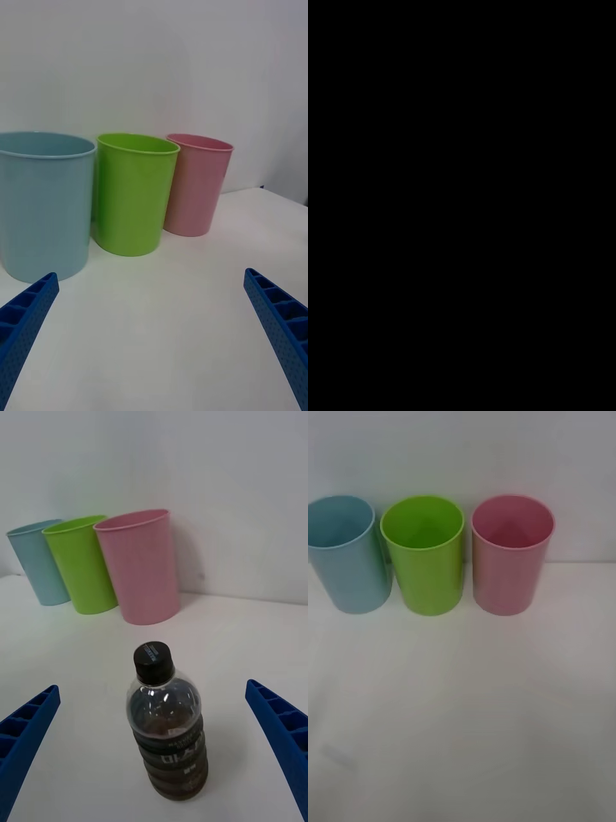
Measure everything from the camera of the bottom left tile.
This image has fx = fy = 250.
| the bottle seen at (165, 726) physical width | 6.4 cm |
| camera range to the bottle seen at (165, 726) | 20.5 cm |
